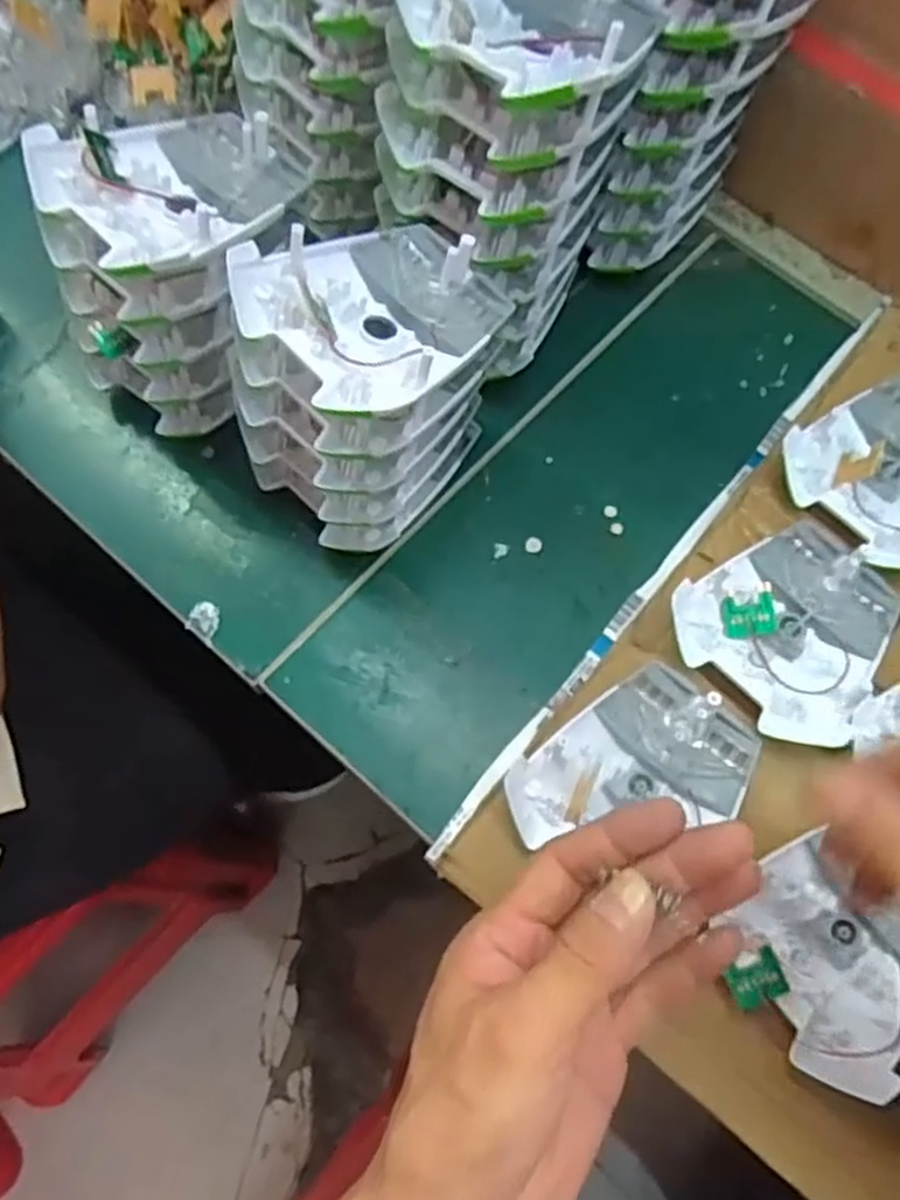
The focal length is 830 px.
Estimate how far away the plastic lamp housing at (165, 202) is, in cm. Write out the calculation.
Edge pixels: (31, 199), (310, 182)
Real size ~ 12.9 cm
Size in the image = sqrt((310 - 31)**2 + (199 - 182)**2) = 280 px
Depth = focal length * real size / size in the image = 830 * 12.9 / 280 = 38.2 cm
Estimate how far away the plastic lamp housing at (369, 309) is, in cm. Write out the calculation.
Edge pixels: (234, 340), (512, 307)
Real size ~ 12.3 cm
Size in the image = sqrt((512 - 234)**2 + (340 - 307)**2) = 280 px
Depth = focal length * real size / size in the image = 830 * 12.3 / 280 = 36.5 cm
